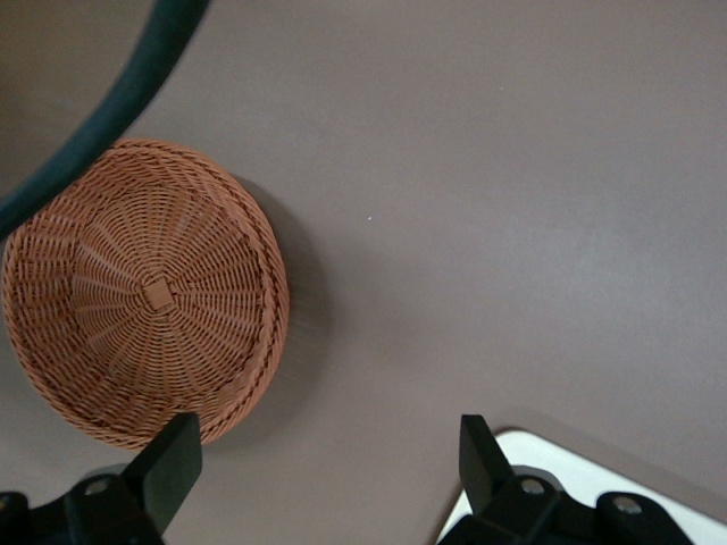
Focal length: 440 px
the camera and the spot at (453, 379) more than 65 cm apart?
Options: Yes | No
No
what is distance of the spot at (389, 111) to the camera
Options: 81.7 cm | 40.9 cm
40.9 cm
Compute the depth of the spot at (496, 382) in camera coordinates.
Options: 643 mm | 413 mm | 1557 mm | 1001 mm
413 mm
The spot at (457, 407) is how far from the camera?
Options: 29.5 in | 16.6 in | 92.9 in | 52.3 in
16.6 in
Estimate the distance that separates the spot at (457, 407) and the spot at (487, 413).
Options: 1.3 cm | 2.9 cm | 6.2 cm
2.9 cm
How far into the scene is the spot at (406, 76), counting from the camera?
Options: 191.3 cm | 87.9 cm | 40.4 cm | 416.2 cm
40.4 cm
